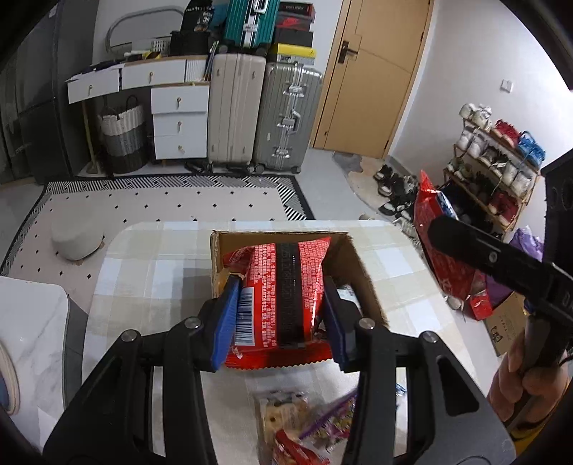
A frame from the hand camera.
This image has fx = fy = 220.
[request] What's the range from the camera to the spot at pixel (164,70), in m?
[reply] The spot at pixel (164,70) sits about 1.013 m away.
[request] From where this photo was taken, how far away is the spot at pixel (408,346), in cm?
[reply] It's 6.4 cm away.
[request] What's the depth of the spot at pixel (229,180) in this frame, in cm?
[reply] The depth is 157.1 cm.
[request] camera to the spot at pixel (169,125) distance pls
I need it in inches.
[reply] About 51.9 in from the camera.
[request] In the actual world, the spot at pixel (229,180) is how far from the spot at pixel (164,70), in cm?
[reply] My estimate is 94.5 cm.
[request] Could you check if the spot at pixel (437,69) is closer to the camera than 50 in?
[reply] no
